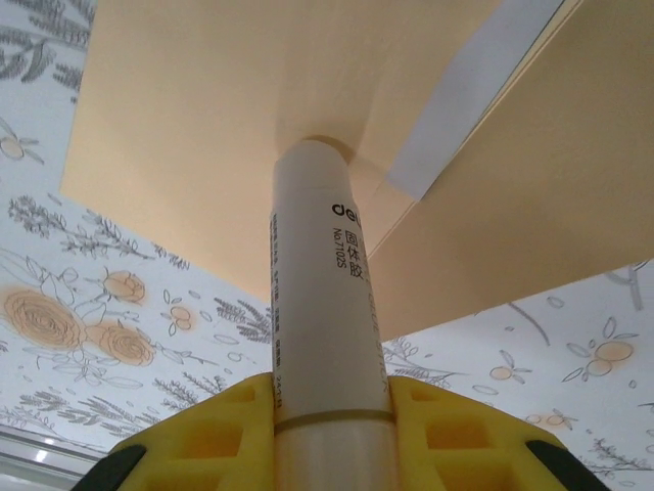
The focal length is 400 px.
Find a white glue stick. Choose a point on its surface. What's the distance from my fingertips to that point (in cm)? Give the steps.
Where the fingertips would meet: at (335, 397), depth ~ 9.3 cm
White glue stick: at (334, 427), depth ~ 6.9 cm
Ahead = object depth - fingertip depth = 6.9 - 9.3 = -2.4 cm
Right of the fingertips ~ 0.0 cm
Down from the fingertips ~ -0.4 cm
Total distance = sqrt(ahead**2 + right**2 + down**2) = sqrt((-2.4)**2 + 0.0**2 + (-0.4)**2) = 2.4 cm
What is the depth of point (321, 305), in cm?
8.3
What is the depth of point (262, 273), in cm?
15.6
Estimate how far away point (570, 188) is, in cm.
11.9
